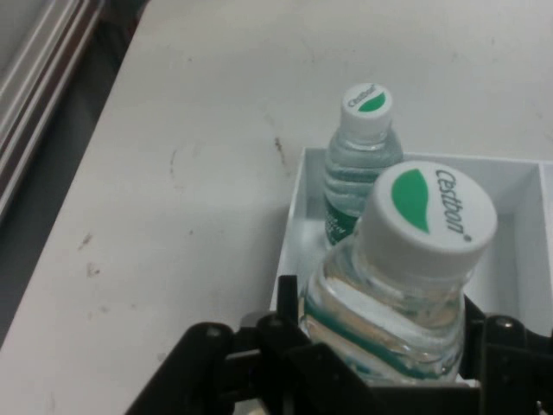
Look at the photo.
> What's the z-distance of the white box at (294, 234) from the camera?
I'd say 42.3 cm.
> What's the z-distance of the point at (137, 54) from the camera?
I'd say 66.3 cm.
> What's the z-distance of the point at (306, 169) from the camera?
I'd say 46.1 cm.
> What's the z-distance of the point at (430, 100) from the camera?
I'd say 56.6 cm.
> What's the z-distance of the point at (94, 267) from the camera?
I'd say 49.0 cm.
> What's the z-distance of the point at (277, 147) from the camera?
I'd say 55.2 cm.
